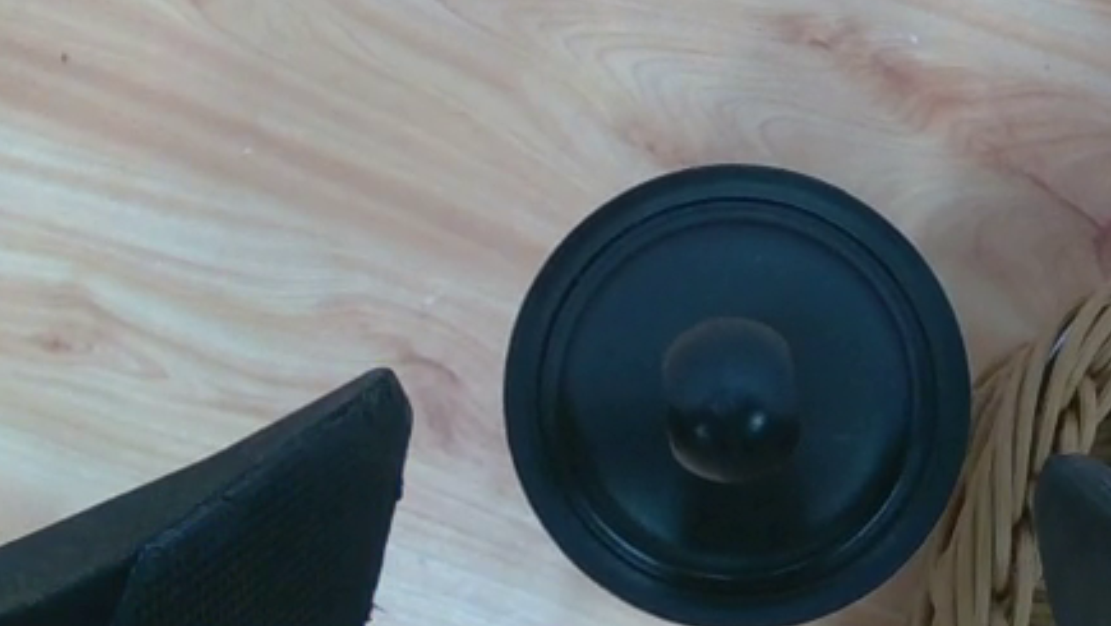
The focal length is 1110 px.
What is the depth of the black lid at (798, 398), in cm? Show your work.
Real size ≈ 6.1 cm
Opposite edges: (506, 398), (969, 398)
Size in pixels = 969 - 506 = 463 px
Distance = focal length * real size / size in pixels = 1110 * 6.1 / 463 = 14.6 cm
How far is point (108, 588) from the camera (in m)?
0.082
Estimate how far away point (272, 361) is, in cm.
25.7
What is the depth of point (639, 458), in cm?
14.2
